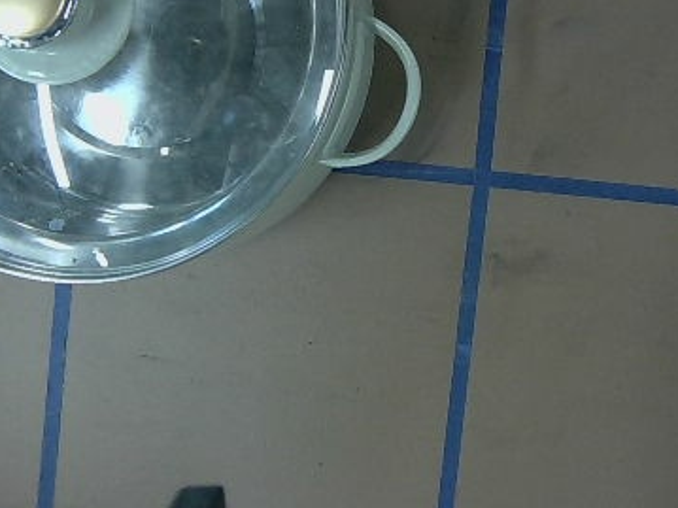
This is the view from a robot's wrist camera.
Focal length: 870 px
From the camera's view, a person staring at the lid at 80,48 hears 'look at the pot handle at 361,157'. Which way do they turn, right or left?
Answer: Right
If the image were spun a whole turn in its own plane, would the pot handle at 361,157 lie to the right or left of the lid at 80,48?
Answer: Right
